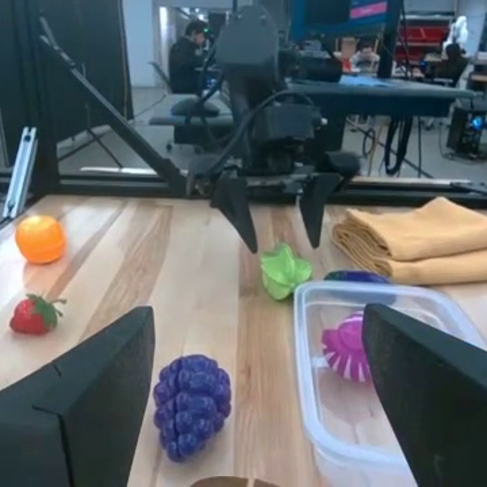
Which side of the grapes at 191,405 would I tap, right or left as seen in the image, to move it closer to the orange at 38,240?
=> Right
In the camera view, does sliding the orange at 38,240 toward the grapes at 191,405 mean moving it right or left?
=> Right
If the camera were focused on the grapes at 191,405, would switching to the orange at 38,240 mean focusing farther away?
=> Yes
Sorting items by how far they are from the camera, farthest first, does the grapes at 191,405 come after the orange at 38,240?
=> Yes
